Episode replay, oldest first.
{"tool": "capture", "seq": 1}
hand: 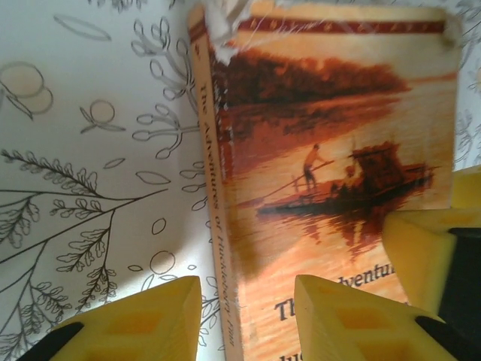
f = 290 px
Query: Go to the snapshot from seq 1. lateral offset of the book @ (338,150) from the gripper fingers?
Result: right: 33 mm
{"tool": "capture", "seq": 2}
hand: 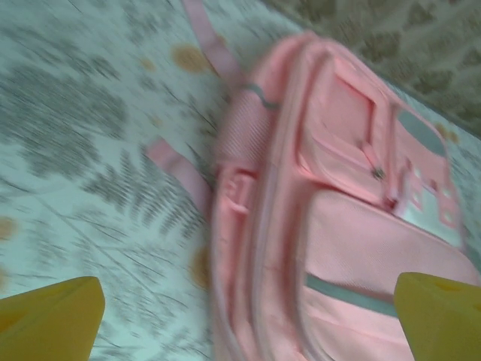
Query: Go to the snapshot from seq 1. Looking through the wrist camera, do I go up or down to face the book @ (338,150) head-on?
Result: up
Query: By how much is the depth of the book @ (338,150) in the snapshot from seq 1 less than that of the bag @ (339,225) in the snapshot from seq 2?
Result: 147 mm
